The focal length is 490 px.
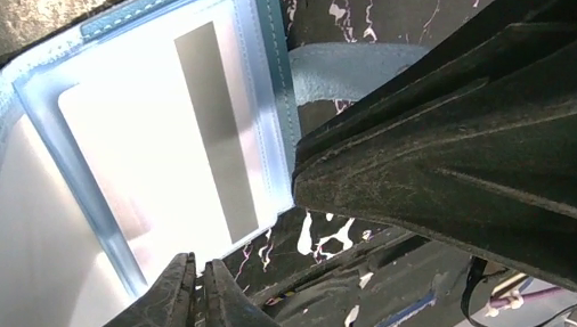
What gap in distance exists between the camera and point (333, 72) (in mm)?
167

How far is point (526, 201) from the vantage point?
119 millimetres

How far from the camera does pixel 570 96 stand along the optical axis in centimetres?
9.9

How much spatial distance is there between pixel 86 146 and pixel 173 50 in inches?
1.42

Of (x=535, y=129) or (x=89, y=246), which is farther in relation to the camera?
(x=89, y=246)

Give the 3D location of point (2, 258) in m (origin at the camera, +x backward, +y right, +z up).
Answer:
(-0.105, -0.066, -0.022)

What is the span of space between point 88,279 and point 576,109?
128 mm

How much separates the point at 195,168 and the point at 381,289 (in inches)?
8.09

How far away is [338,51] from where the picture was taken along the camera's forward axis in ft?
0.552

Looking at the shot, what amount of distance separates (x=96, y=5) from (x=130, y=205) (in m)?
0.059

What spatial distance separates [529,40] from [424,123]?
0.026m

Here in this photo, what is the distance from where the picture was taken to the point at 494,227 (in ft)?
0.434

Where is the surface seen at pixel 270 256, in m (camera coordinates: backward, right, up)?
(-0.225, -0.008, -0.043)

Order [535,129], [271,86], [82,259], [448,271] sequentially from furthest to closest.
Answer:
[448,271] → [271,86] → [82,259] → [535,129]

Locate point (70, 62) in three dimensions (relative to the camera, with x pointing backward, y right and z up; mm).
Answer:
(-120, -55, 26)

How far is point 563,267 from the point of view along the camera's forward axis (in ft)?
0.417

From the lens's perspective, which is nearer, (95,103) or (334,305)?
(95,103)

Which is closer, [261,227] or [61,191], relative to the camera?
[61,191]

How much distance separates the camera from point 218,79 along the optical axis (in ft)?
0.493

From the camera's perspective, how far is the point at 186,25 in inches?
5.35

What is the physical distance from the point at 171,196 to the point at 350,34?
89mm

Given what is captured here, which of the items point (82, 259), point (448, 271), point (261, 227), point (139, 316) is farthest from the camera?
point (448, 271)

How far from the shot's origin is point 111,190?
0.465 ft
